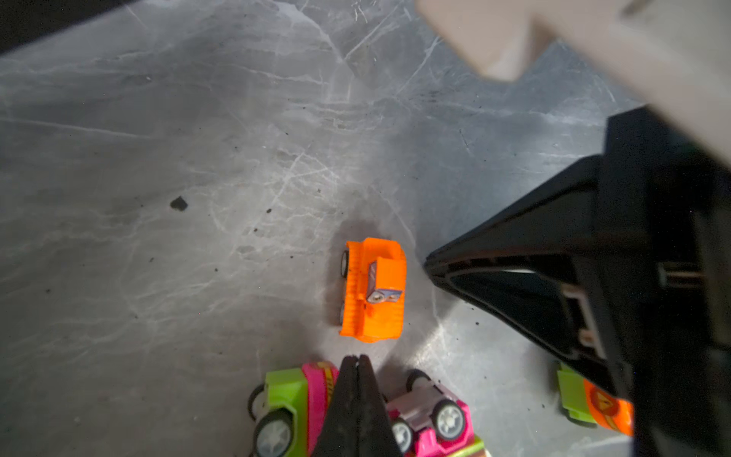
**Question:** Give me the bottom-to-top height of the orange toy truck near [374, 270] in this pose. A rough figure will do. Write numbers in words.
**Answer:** Three centimetres.

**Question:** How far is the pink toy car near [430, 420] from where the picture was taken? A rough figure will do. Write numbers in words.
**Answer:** Ten centimetres.

